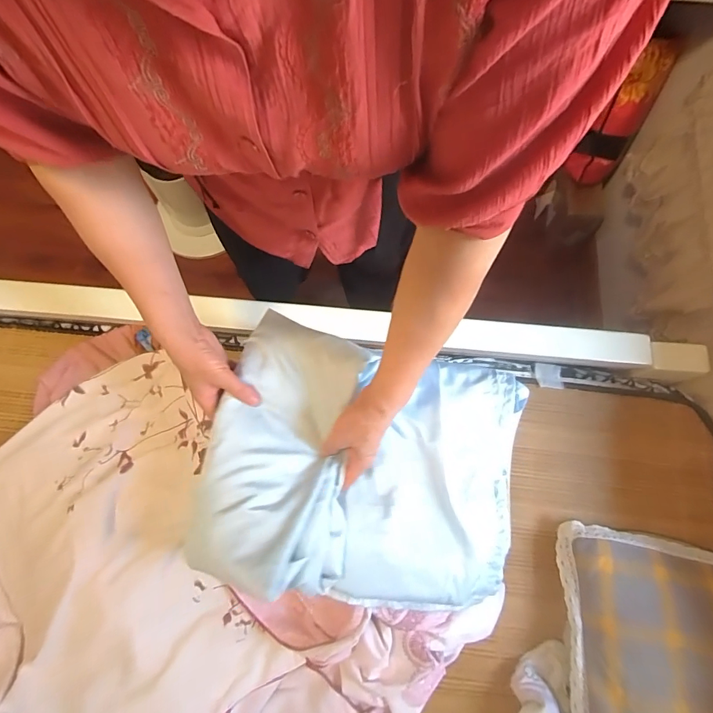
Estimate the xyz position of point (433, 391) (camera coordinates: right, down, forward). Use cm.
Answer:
(10.3, 4.8, 54.0)

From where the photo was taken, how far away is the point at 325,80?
0.753 feet

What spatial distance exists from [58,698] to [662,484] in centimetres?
95.0

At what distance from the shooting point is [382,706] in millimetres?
542

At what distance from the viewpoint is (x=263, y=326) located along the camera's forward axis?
0.547 metres

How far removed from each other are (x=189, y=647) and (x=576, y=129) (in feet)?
2.327

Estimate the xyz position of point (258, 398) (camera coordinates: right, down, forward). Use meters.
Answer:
(-0.121, 0.053, 0.505)

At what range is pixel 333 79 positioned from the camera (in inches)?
8.93

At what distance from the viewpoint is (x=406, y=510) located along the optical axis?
1.615 feet

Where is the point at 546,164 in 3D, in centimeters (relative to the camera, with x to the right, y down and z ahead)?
(11.4, -11.4, 24.4)

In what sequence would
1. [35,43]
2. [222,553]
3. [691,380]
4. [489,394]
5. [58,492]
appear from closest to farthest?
1. [35,43]
2. [222,553]
3. [489,394]
4. [58,492]
5. [691,380]

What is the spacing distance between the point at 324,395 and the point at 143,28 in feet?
1.181

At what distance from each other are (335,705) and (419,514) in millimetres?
320

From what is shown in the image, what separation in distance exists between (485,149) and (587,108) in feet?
0.184

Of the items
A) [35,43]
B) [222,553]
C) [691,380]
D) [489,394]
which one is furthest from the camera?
[691,380]

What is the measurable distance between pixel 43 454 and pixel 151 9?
670 mm

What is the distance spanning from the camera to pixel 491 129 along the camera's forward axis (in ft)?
0.766

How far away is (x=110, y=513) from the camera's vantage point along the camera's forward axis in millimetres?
570

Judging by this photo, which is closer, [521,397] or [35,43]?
[35,43]

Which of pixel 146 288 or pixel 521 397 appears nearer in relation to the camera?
pixel 146 288

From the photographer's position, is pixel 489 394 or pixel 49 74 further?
pixel 489 394

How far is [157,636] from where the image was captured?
54.1cm

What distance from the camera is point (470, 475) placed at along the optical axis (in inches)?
20.22
